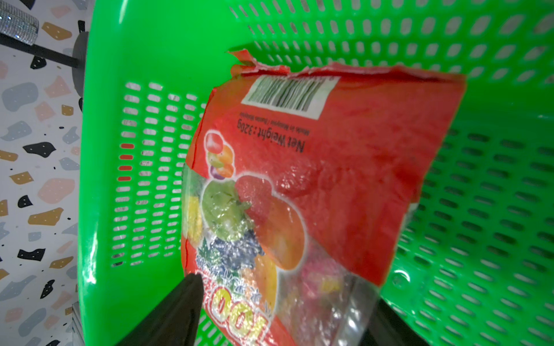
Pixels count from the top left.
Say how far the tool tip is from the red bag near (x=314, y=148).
Distance is 6 cm.
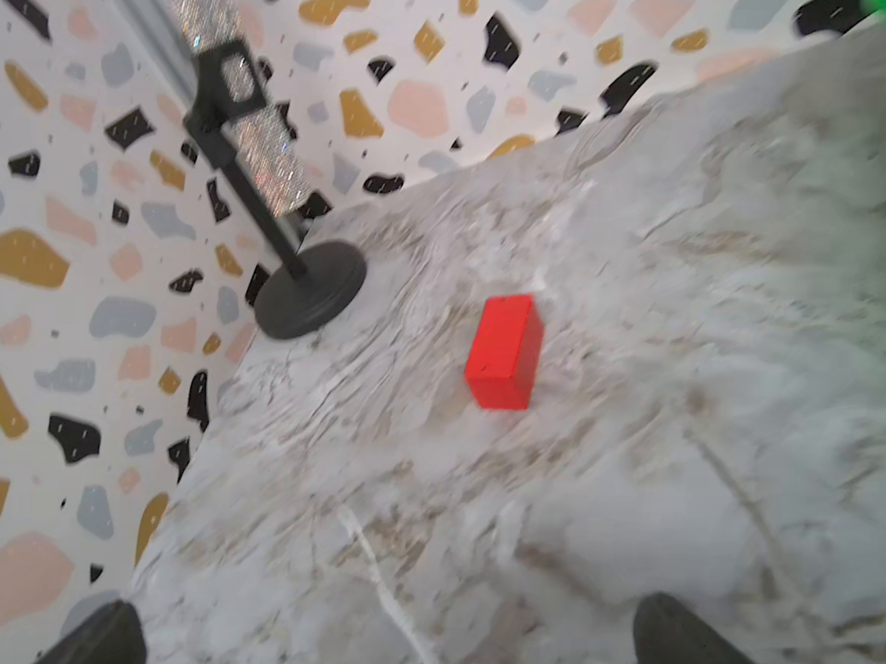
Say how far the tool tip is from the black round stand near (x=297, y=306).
Distance is 34 cm.
